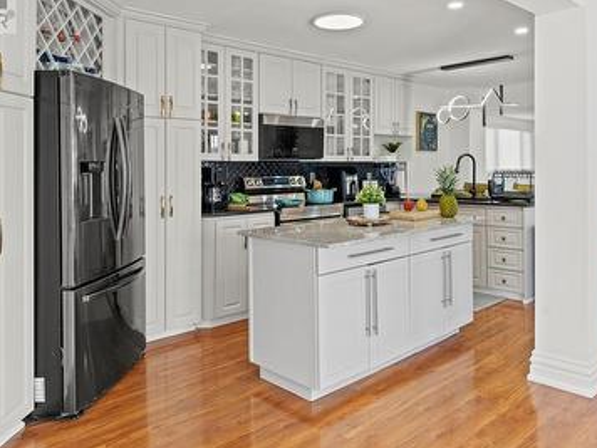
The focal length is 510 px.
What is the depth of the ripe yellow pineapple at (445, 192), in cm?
378.6
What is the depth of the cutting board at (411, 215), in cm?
343.6
